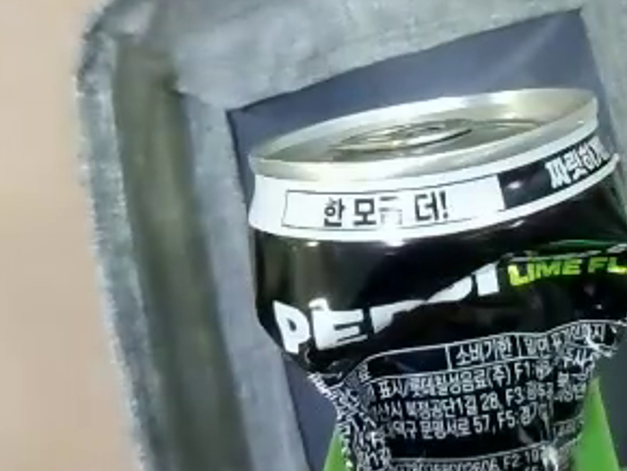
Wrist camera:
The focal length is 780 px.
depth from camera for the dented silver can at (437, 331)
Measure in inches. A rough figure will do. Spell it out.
Four inches

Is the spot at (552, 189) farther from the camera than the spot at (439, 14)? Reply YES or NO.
NO

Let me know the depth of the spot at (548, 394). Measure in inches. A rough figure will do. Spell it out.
Four inches

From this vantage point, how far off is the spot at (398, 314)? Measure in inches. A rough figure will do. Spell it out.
Four inches

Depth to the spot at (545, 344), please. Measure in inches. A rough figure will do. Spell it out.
Four inches

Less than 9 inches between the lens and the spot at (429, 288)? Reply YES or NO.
YES

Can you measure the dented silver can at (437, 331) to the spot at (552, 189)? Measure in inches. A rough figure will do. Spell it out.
One inch

